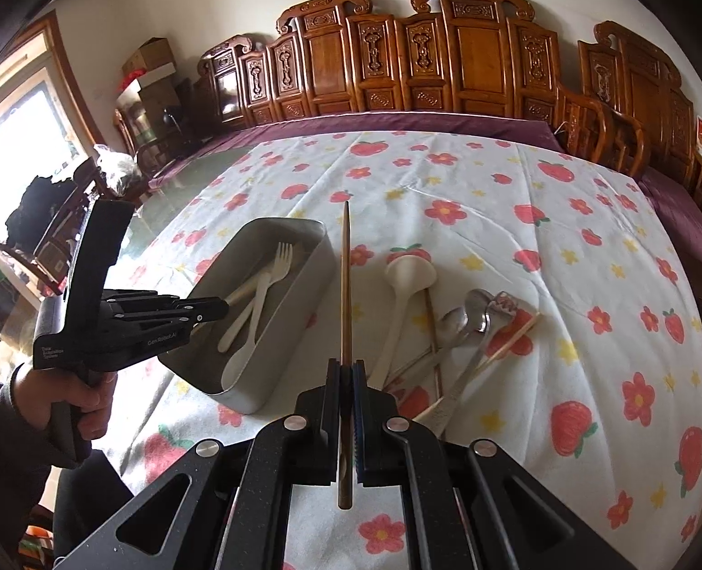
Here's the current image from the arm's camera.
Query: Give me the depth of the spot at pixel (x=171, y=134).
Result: About 1.369 m
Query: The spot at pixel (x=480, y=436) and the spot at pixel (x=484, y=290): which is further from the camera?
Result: The spot at pixel (x=484, y=290)
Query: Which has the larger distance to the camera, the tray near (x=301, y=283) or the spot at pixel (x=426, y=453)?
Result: The tray near (x=301, y=283)
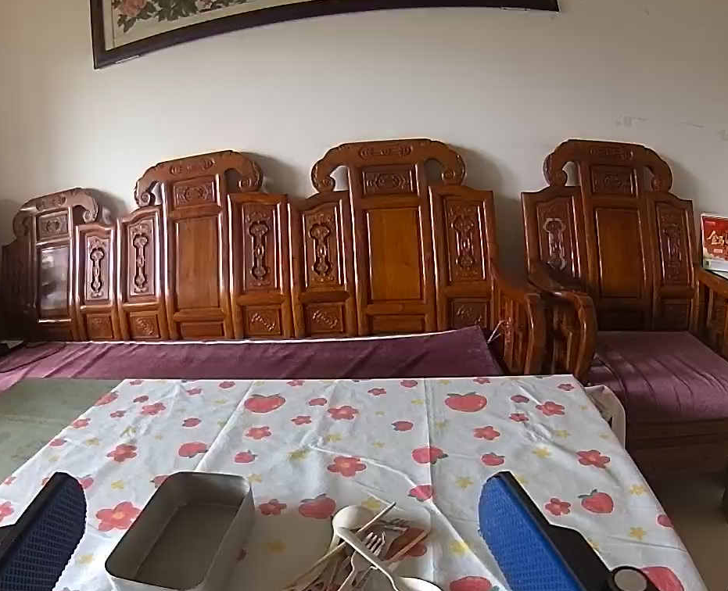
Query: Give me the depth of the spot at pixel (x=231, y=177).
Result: About 1.655 m
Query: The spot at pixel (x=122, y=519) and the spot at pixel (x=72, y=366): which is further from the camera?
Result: The spot at pixel (x=72, y=366)
